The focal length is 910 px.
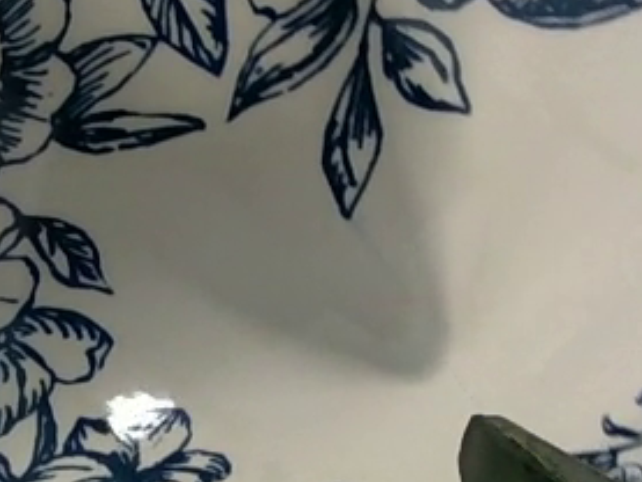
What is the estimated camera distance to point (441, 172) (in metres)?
0.14

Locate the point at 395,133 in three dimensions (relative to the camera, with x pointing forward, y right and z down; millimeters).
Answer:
(129, 10, -15)

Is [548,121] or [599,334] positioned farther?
[599,334]

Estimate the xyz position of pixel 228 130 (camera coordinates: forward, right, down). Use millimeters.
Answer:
(116, -12, -14)

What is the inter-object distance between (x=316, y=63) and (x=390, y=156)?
0.02 meters

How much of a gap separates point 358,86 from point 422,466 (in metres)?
0.09

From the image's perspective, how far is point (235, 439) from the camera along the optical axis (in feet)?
0.50

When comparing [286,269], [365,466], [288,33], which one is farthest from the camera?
[365,466]

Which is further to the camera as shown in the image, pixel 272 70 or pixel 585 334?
pixel 585 334

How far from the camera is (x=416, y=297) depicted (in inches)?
5.98

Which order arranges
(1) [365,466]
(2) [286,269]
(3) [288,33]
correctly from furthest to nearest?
(1) [365,466]
(2) [286,269]
(3) [288,33]

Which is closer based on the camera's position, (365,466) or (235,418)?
(235,418)

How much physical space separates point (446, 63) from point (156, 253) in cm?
4.6

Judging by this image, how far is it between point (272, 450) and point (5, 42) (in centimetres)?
9.1

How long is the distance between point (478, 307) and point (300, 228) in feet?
0.14

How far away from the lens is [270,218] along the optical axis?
12.8cm

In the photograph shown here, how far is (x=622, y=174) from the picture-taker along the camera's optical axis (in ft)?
0.52

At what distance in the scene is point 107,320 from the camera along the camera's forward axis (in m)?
0.12

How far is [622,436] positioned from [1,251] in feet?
0.46

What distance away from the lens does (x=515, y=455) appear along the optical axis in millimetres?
125

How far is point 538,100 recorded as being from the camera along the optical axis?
0.456 ft

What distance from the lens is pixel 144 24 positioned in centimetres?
10.1

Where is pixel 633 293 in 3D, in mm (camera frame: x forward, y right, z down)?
(178, 58, 10)
